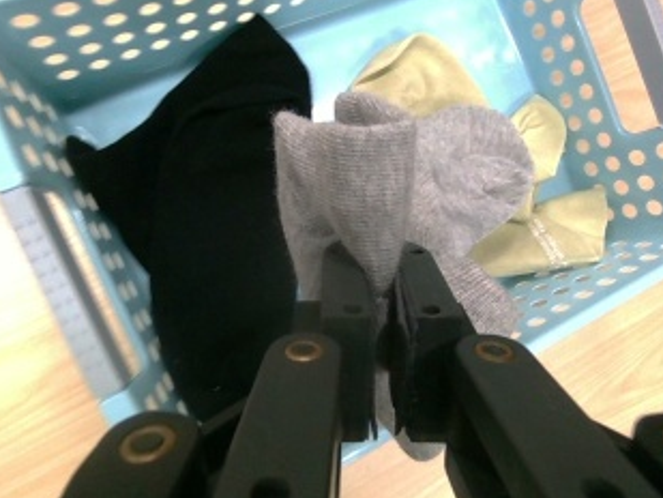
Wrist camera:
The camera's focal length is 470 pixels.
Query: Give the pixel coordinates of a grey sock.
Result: (x=398, y=192)
